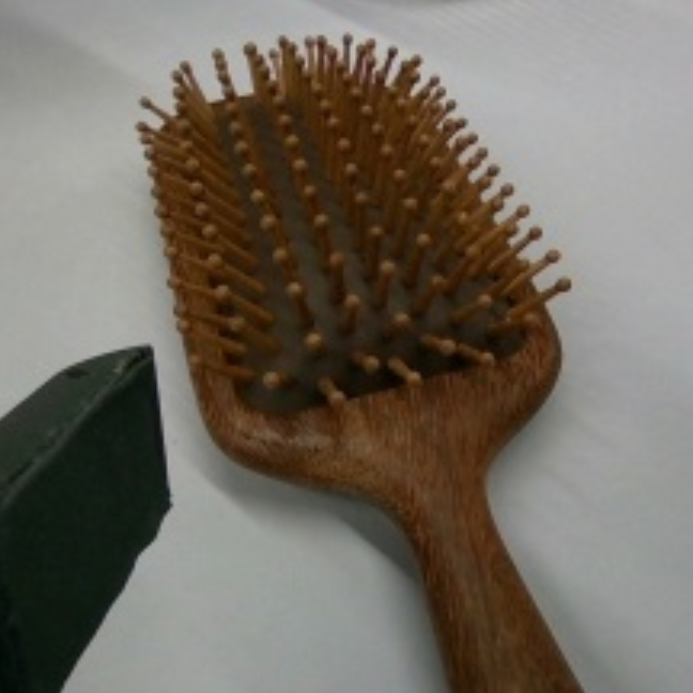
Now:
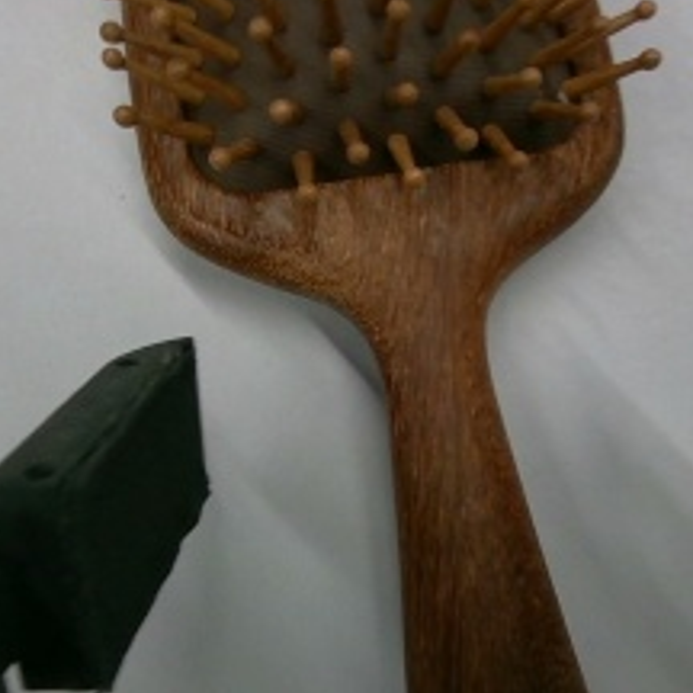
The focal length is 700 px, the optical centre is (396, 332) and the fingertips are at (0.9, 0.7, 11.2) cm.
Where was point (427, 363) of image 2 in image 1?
[445, 523]
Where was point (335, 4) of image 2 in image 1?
[342, 272]
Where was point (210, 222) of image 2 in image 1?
[256, 439]
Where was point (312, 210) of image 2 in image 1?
[336, 420]
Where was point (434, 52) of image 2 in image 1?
[412, 299]
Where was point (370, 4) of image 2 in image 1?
[363, 274]
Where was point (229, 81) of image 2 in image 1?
[267, 332]
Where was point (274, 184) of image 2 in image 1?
[305, 405]
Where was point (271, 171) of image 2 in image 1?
[301, 396]
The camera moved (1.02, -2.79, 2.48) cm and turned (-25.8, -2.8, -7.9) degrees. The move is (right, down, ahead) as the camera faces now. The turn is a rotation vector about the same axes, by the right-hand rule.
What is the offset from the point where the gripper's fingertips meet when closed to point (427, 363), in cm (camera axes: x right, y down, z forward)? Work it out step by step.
Same point in image 1: (445, 523)
Lens distortion: small
Without the rotation = (445, 523) rotated by (25.8, 2.8, 7.9) degrees = (474, 210)
Shift in y = 210 - 363 = -153 px
Pixels from centre = 210 - 332 = -122 px
Depth = (focal length * move down - pixels from centre * move ahead) / shift = (700 * (-2.79) - (-122) * 2.48) / (-153) = (-1953 - (-302.56)) / (-153) = -1650.44 / (-153) = 10.8 cm
Right of the camera = (x - centre x) * depth / focal length = (427 - 396) * 10.8 / 700 = 0.5 cm
Down from the camera = (y - centre y) * depth / focal length = (363 - 332) * 10.8 / 700 = 0.5 cm
Offset = (right, down, depth) - fingertips = (0.5, 0.5, 10.8) - (0.9, 0.7, 11.2) = (-0.4, -0.2, -0.4) cm
Between the fingers? yes
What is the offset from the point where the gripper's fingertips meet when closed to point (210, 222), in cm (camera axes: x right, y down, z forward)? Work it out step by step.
Same point in image 1: (256, 439)
Lens distortion: small
Without the rotation = (256, 439) rotated by (25.8, 2.8, 7.9) degrees = (296, 99)
Shift in y = 99 - 222 = -123 px
Pixels from centre = 99 - 332 = -233 px
Depth = (focal length * move down - pixels from centre * move ahead) / shift = (700 * (-2.79) - (-233) * 2.48) / (-123) = (-1953 - (-577.84)) / (-123) = -1375.16 / (-123) = 11.2 cm
Right of the camera = (x - centre x) * depth / focal length = (210 - 396) * 11.2 / 700 = -3.0 cm
Down from the camera = (y - centre y) * depth / focal length = (222 - 332) * 11.2 / 700 = -1.8 cm
Offset = (right, down, depth) - fingertips = (-3.0, -1.8, 11.2) - (0.9, 0.7, 11.2) = (-3.9, -2.5, 0.0) cm
Between the fingers? no
